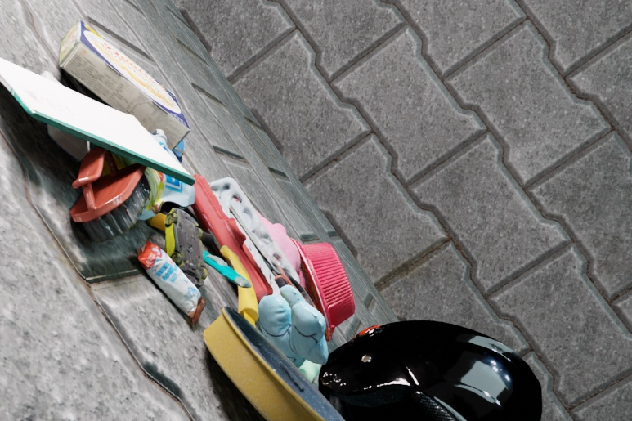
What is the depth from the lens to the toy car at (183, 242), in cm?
84.9
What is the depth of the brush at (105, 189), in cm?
71.7
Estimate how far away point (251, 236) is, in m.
1.03
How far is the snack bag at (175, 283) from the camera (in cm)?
78.1
